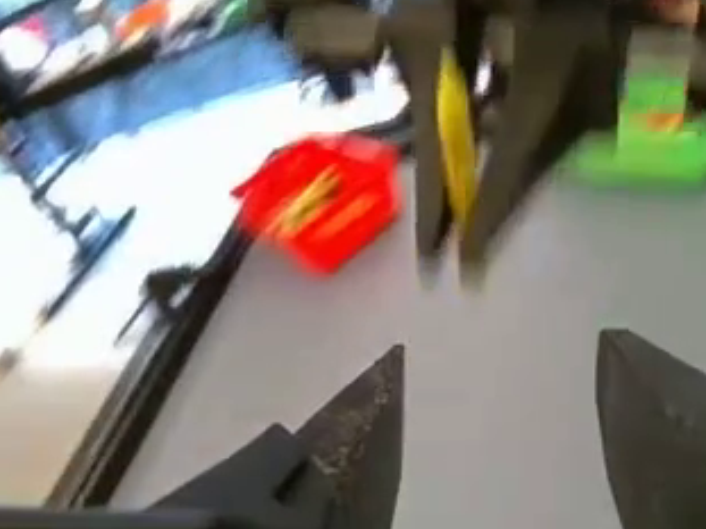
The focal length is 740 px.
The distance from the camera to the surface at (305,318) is 57.9 cm.
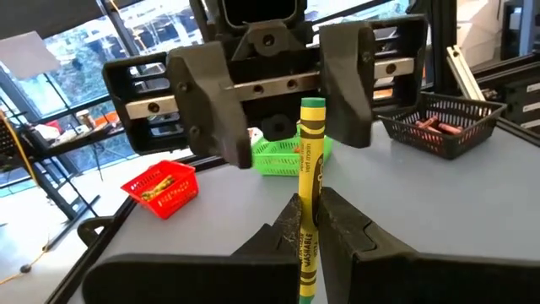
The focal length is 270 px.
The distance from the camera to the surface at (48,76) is 294.3 cm.
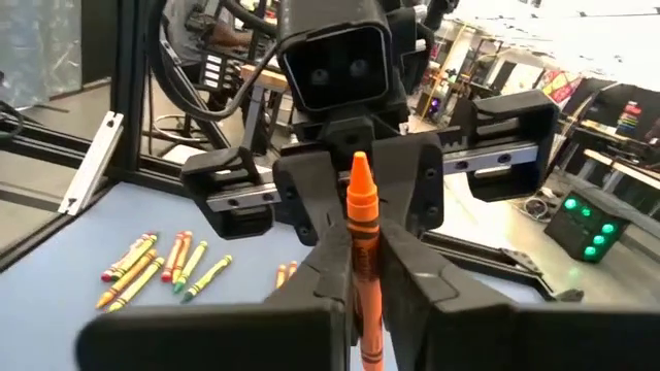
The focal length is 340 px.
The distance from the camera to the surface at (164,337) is 3.4 cm.
